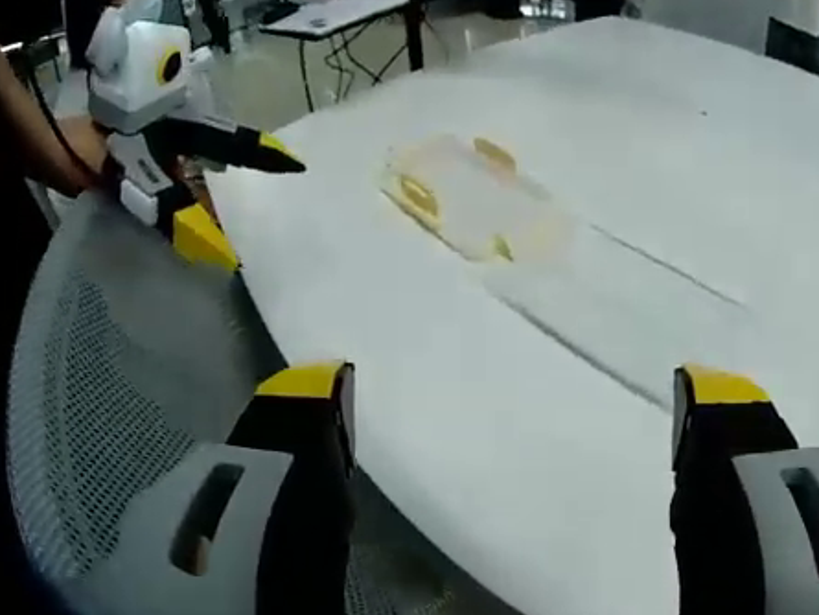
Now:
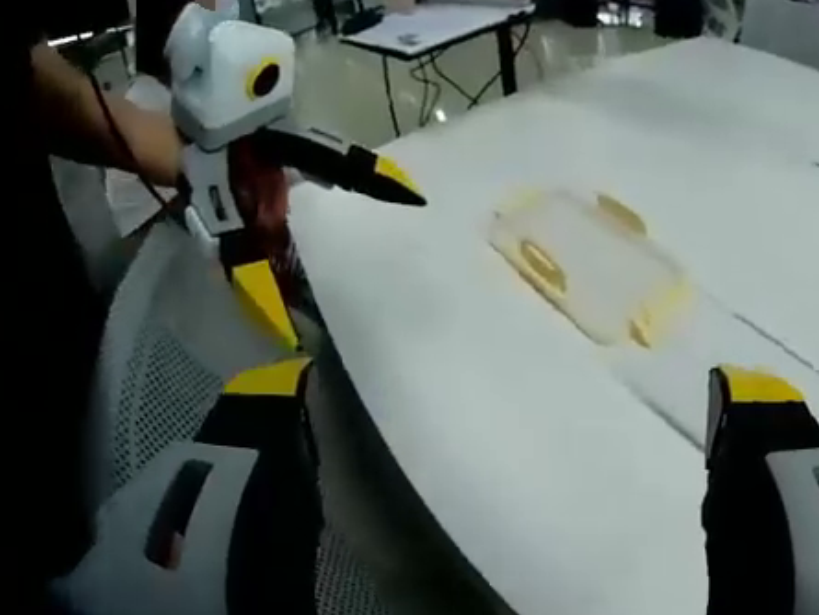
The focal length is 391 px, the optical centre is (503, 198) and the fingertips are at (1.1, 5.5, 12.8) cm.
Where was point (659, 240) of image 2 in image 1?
[532, 176]
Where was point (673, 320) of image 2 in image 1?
[540, 239]
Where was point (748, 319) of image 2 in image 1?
[628, 243]
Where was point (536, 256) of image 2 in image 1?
[412, 188]
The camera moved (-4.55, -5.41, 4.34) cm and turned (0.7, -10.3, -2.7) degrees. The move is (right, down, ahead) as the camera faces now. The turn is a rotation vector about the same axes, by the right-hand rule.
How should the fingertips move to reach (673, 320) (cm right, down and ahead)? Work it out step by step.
Same point in image 1: (540, 239)
Lens distortion: too large to triangulate
Depth by eye ≈ 27.4 cm
Right of the camera ≈ 13.3 cm
Down from the camera ≈ 9.5 cm
From the fingertips = (right, down, depth) - fingertips = (13.3, 9.5, 27.4) - (1.1, 5.5, 12.8) = (12.2, 4.0, 14.6) cm
Would closing now pinch that exact spot? no
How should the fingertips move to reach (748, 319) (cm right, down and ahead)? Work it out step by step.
Same point in image 1: (628, 243)
Lens distortion: too large to triangulate
Depth by eye ≈ 25.9 cm
Right of the camera ≈ 19.7 cm
Down from the camera ≈ 9.7 cm
From the fingertips = (right, down, depth) - fingertips = (19.7, 9.7, 25.9) - (1.1, 5.5, 12.8) = (18.6, 4.2, 13.1) cm
Would closing now pinch that exact spot? no
